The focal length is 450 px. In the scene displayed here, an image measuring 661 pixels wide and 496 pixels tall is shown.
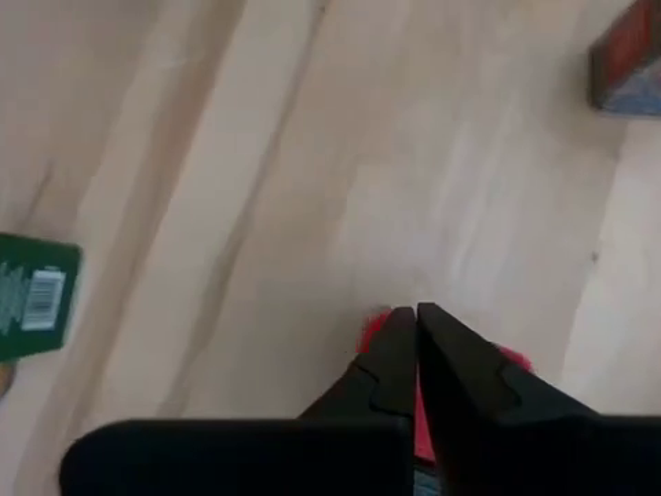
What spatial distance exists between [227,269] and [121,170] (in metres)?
0.08

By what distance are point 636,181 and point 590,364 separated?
10.7cm

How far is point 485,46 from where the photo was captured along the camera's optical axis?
0.831ft

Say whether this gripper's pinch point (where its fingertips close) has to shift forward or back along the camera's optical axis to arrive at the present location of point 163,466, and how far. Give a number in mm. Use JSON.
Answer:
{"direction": "back", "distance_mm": 70}

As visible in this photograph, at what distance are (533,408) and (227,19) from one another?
274 mm

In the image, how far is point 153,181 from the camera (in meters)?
0.26

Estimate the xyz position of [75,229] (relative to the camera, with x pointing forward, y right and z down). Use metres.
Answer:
(0.261, -0.141, -0.010)

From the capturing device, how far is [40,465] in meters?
0.25

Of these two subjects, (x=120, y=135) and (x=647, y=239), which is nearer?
(x=647, y=239)

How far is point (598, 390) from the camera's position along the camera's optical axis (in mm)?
229

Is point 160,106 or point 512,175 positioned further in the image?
point 160,106

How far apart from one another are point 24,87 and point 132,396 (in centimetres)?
18.7

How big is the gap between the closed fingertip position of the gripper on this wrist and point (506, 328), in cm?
15.1

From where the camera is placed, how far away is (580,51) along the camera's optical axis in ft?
0.81

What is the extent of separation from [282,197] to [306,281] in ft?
0.16

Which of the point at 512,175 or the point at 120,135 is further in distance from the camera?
the point at 120,135

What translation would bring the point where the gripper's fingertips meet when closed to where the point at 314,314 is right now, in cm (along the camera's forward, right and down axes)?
(13.8, -2.9, 1.8)

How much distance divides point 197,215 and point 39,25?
14.8cm

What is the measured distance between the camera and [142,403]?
0.816 feet

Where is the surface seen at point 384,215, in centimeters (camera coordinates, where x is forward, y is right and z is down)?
(24.8, 3.1, -1.8)

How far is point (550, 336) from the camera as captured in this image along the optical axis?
0.23 m

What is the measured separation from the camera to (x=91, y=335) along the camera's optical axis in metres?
0.26

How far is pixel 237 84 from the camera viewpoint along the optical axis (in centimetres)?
26.2

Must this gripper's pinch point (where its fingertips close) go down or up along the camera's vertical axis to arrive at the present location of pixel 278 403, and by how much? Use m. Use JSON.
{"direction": "down", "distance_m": 0.064}

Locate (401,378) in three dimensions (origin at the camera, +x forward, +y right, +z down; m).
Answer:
(0.069, 0.011, 0.020)
